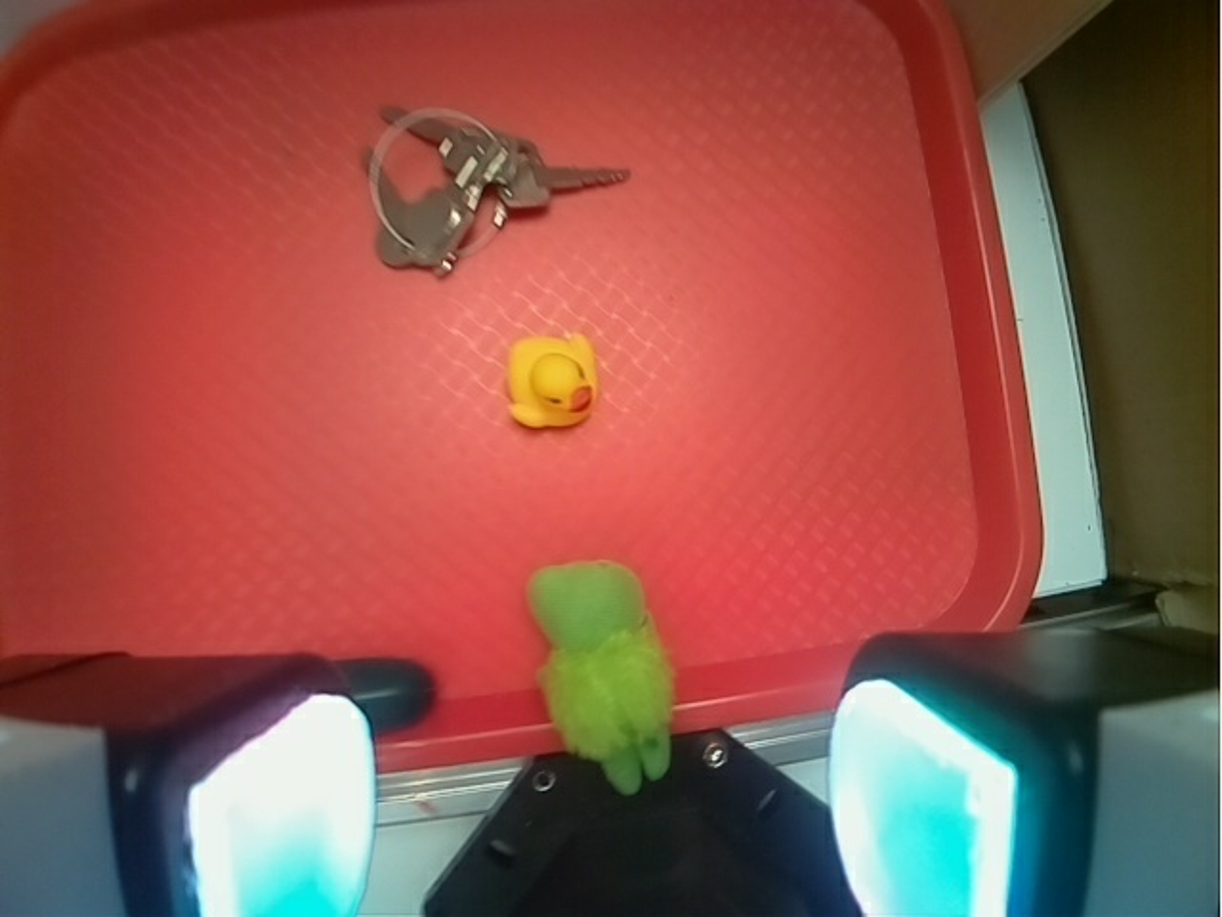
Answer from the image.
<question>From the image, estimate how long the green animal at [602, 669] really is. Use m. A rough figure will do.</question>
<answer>Best guess, 0.07 meters.</answer>
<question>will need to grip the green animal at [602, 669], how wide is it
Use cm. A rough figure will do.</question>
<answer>Looks like 4 centimeters.</answer>
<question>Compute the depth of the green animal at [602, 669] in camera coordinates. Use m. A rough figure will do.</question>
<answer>The depth is 0.19 meters.</answer>
